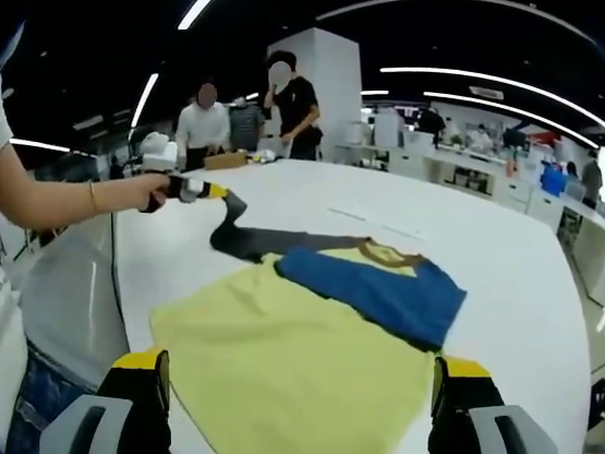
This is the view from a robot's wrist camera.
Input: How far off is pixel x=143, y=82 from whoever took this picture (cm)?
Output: 318.2 cm
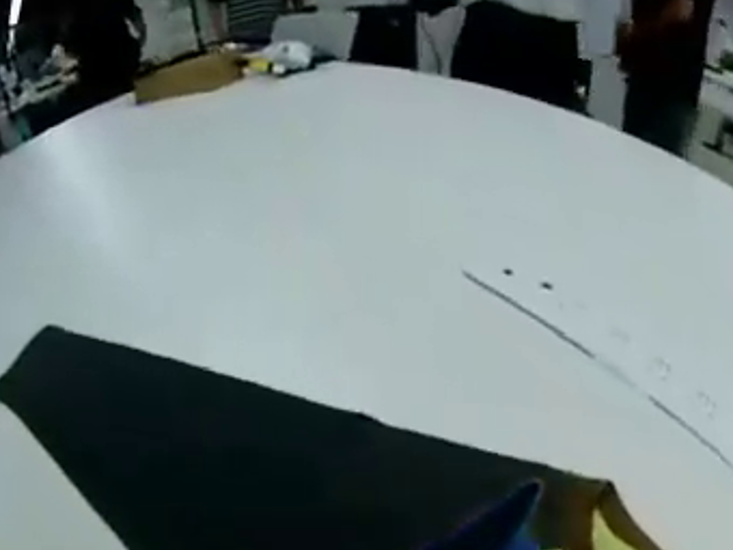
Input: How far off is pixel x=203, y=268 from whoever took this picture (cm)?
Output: 40.4 cm
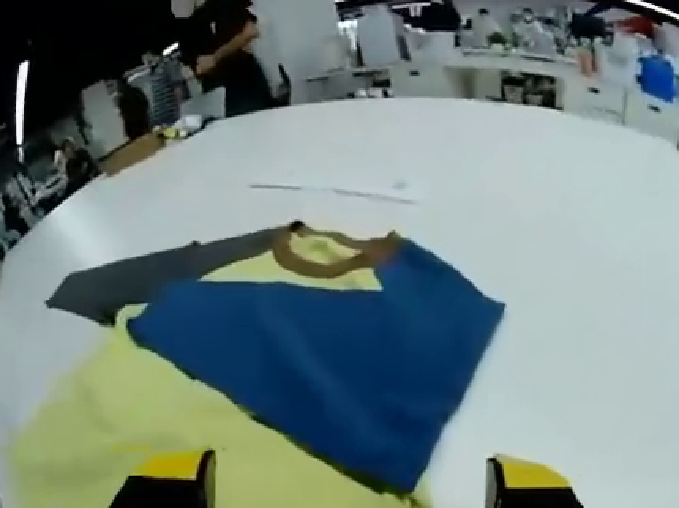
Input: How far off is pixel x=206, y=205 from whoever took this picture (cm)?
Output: 51.3 cm
